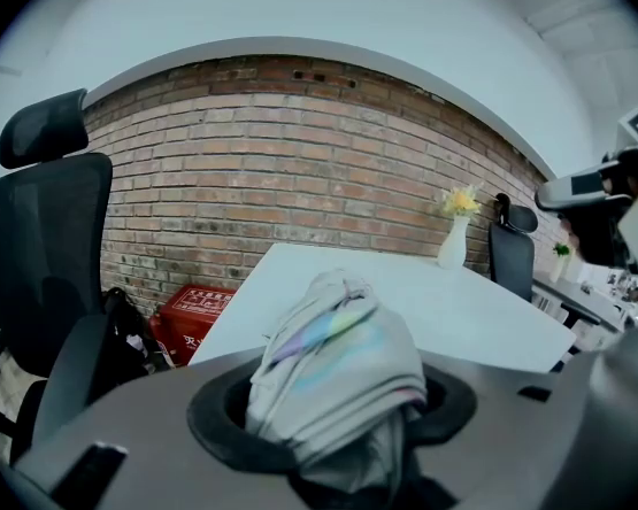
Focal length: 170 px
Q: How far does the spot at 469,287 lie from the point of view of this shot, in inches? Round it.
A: It's about 17 in away.
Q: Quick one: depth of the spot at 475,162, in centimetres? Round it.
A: Looks like 58 cm.
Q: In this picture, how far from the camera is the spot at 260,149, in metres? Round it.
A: About 0.55 m from the camera.
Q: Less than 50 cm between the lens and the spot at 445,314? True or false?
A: True
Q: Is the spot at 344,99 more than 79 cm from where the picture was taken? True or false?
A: False
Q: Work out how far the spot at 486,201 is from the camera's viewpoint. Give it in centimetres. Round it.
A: I'd estimate 64 cm.
